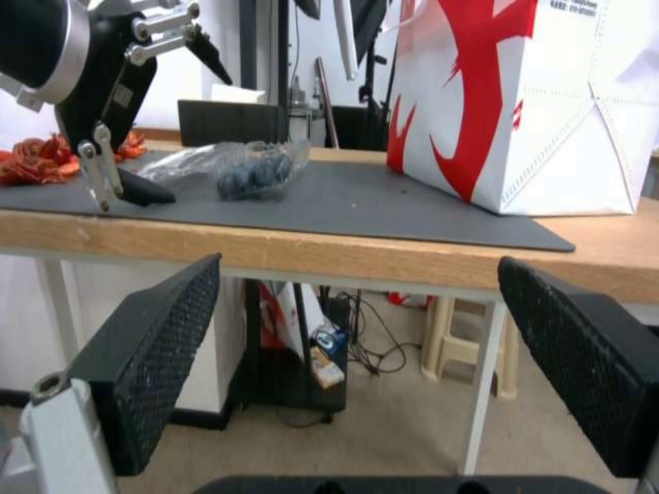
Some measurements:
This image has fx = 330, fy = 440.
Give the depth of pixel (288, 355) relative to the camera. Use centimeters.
approx. 138 cm
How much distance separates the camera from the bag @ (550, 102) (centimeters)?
approx. 33 cm
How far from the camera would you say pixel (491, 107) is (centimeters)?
approx. 35 cm
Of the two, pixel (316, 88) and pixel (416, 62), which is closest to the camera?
pixel (416, 62)
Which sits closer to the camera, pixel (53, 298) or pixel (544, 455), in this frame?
pixel (53, 298)
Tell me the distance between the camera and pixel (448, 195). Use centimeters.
approx. 42 cm
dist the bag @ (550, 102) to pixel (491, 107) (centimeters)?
approx. 5 cm
